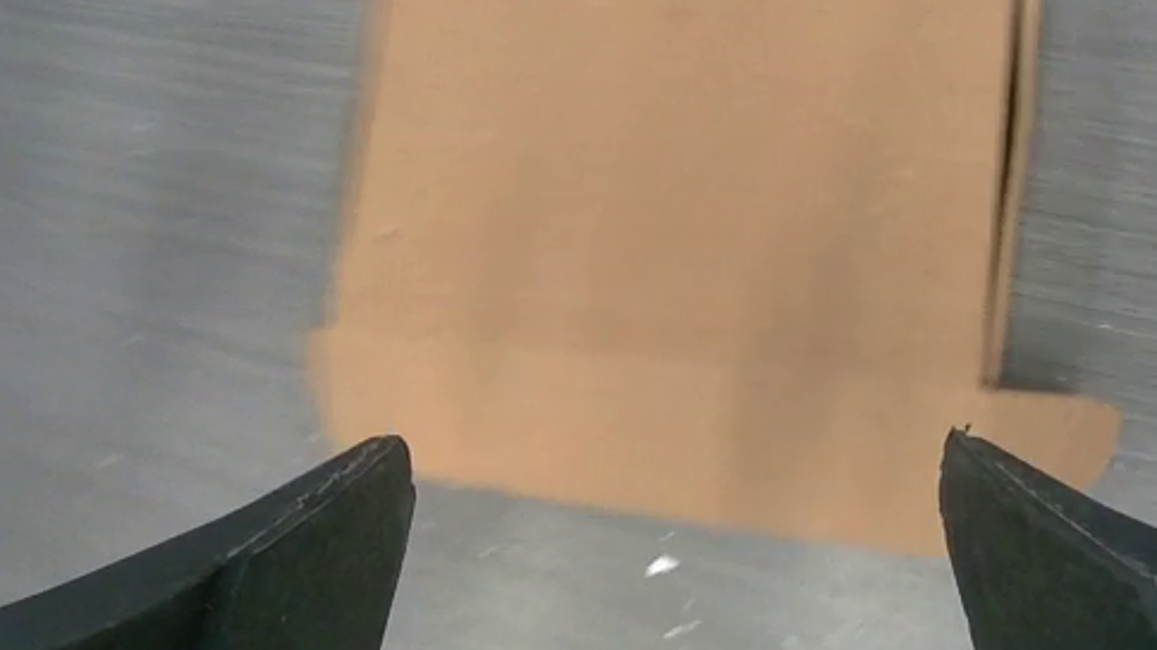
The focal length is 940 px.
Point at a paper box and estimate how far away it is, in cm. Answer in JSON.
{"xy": [689, 142], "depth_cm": 33.8}
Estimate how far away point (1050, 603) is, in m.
0.106
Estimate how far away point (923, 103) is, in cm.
31.5
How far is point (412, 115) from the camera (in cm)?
37.4
